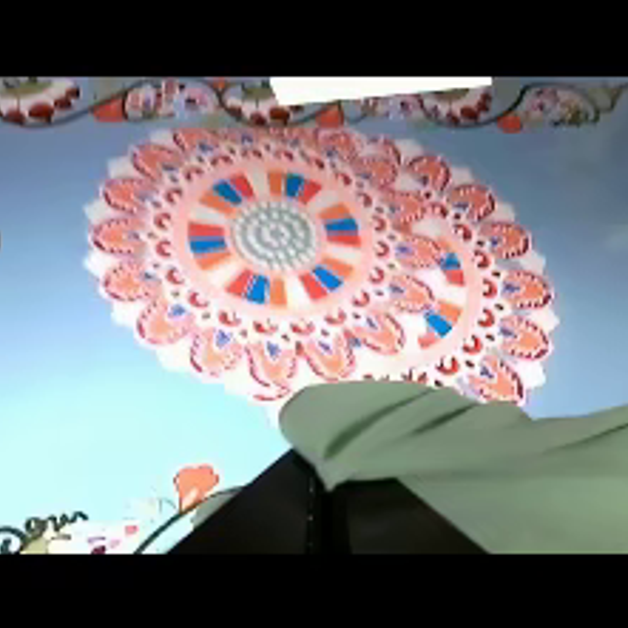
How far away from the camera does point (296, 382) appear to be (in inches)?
27.28

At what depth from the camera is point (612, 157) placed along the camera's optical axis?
915mm

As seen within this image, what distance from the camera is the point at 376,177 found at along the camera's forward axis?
83.4 centimetres

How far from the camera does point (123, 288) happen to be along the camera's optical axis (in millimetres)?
707

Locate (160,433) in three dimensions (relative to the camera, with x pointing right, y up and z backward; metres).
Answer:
(-0.147, -0.114, -0.646)

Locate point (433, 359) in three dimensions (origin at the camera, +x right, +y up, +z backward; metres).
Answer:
(0.127, -0.049, -0.731)

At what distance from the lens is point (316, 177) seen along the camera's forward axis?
0.820 m

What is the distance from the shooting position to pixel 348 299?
0.747m

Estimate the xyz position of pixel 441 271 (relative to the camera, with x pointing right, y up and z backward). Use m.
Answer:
(0.146, 0.049, -0.785)

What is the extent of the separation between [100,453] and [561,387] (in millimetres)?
480

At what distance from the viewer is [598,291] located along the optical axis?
808mm

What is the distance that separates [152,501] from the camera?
2.019 ft

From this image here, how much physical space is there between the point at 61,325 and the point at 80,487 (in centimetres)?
16.6

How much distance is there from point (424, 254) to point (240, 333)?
23.8 cm

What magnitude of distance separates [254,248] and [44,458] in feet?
1.011

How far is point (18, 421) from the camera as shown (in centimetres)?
62.6

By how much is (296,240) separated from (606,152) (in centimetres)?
45.2

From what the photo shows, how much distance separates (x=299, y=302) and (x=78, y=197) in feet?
0.893
